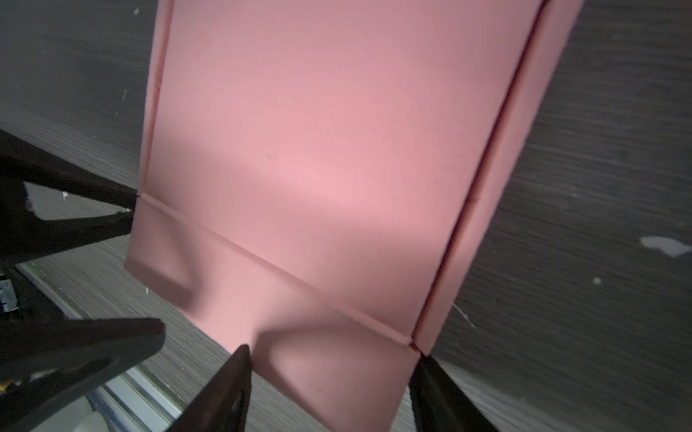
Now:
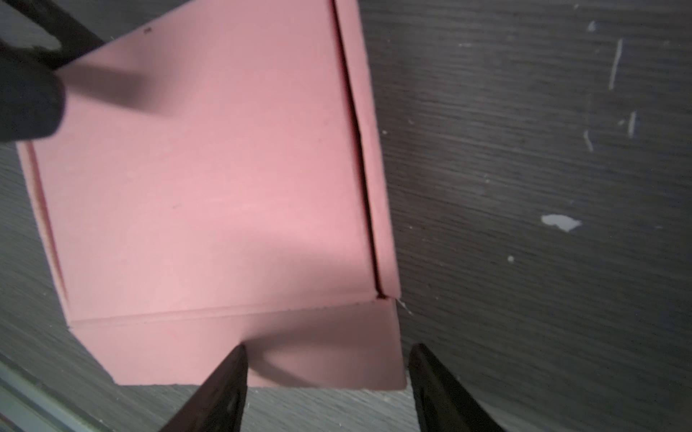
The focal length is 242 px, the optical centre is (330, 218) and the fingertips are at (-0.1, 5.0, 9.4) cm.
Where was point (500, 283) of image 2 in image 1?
[581, 306]
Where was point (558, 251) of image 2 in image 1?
[660, 277]
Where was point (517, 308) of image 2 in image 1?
[600, 335]
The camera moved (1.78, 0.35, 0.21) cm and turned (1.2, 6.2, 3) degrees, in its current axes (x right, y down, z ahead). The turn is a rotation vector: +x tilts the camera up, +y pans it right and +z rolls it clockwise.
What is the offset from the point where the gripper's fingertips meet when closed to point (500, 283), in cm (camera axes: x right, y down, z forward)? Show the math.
In image 1: (581, 306)
Lens distortion: small
Corrected for the turn = (581, 306) rotated by (-1.2, -6.2, -3) degrees = (537, 291)
Shift in x = 537 - 500 = 37 px
Pixels from centre = 537 - 330 = 207 px
Depth = (focal length × move right - pixels from centre × move ahead) / shift = (242 × 1.78 - 207 × 0.21) / 37 = (430.76 - 43.47) / 37 = 387.29 / 37 = 10.5 cm
Right of the camera = (x - centre x) × depth / focal length = (500 - 330) × 10.5 / 242 = 7.4 cm
Down from the camera = (y - centre y) × depth / focal length = (283 - 218) × 10.5 / 242 = 2.8 cm
From the fingertips = (right, down, depth) - fingertips = (7.4, 2.8, 10.5) - (-0.1, 5.0, 9.4) = (7.5, -2.2, 1.1) cm
Between the fingers? no
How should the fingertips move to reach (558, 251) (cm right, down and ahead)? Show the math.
In image 1: (660, 277)
Lens distortion: small
Corrected for the turn = (660, 277) rotated by (-1.2, -6.2, -3) degrees = (598, 260)
Shift in x = 598 - 558 = 40 px
Pixels from centre = 598 - 330 = 268 px
Depth = (focal length × move right - pixels from centre × move ahead) / shift = (242 × 1.78 - 268 × 0.21) / 40 = (430.76 - 56.28) / 40 = 374.48 / 40 = 9.4 cm
Right of the camera = (x - centre x) × depth / focal length = (558 - 330) × 9.4 / 242 = 8.9 cm
Down from the camera = (y - centre y) × depth / focal length = (251 - 218) × 9.4 / 242 = 1.3 cm
From the fingertips = (right, down, depth) - fingertips = (8.9, 1.3, 9.4) - (-0.1, 5.0, 9.4) = (9.0, -3.7, 0.0) cm
Between the fingers? no
